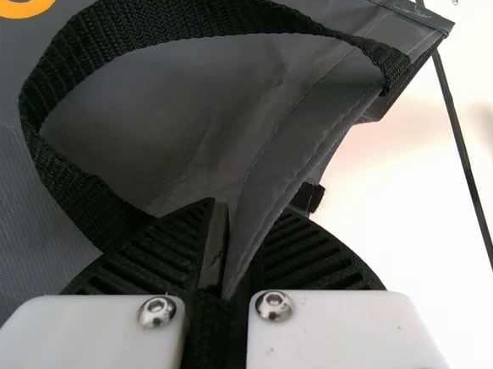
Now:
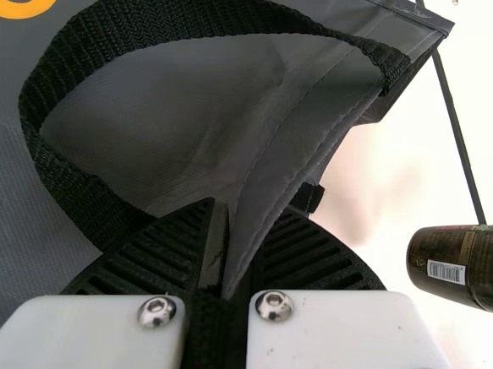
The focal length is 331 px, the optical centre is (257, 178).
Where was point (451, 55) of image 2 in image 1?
[451, 55]
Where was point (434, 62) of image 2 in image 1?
[434, 62]
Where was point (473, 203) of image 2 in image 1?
[472, 203]
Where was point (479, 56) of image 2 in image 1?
[479, 56]
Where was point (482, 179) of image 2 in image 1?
[482, 179]
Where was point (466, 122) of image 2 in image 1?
[466, 121]
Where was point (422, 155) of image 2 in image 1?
[422, 155]
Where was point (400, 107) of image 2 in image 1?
[400, 107]
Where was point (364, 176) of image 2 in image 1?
[364, 176]
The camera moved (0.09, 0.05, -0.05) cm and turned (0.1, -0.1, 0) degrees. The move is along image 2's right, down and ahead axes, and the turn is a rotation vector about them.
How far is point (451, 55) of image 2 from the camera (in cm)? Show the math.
Match in image 1: (451, 55)
Lens distortion: small
Without the rotation = (451, 55) rotated by (-0.1, 0.1, 0) degrees = (452, 56)
Parallax in x = 452 − 451 = 1 px, too small to triangulate
Depth by eye ≈ 51.1 cm
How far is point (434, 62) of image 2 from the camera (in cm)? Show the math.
Match in image 1: (434, 62)
Lens distortion: small
Without the rotation = (434, 62) rotated by (-0.1, 0.1, 0) degrees = (435, 63)
Parallax in x = 435 − 434 = 1 px, too small to triangulate
Depth by eye ≈ 49.2 cm
